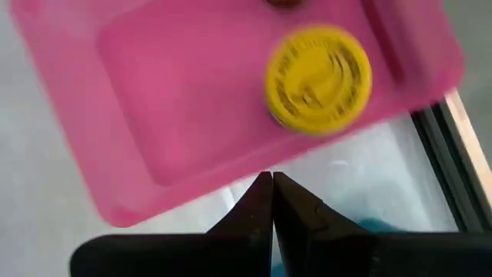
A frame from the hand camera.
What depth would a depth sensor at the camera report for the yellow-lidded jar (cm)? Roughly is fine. 11 cm
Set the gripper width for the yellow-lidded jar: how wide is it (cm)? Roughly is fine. 4 cm
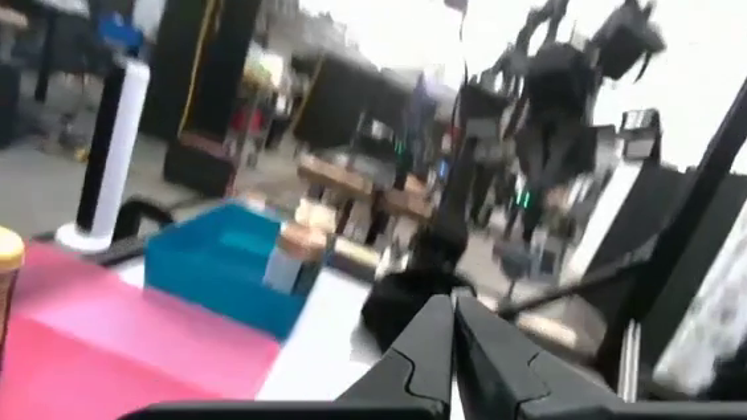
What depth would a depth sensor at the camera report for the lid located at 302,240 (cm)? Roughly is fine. 51 cm
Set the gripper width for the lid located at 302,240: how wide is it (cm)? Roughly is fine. 5 cm
